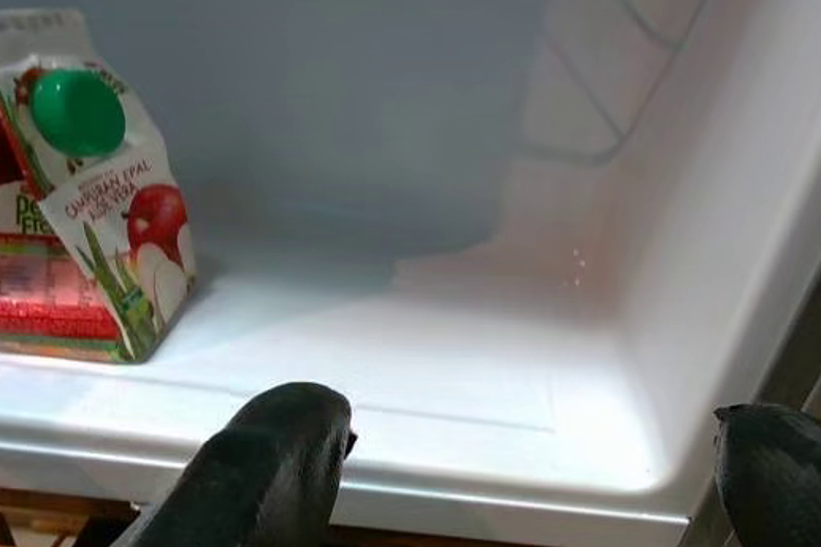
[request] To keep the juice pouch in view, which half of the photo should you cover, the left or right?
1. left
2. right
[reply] 2. right
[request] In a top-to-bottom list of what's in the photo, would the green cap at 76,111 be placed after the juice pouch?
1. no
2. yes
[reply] 1. no
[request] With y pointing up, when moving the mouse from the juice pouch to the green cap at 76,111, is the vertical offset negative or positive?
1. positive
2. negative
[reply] 1. positive
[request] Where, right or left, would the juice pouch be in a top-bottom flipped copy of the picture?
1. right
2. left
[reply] 2. left
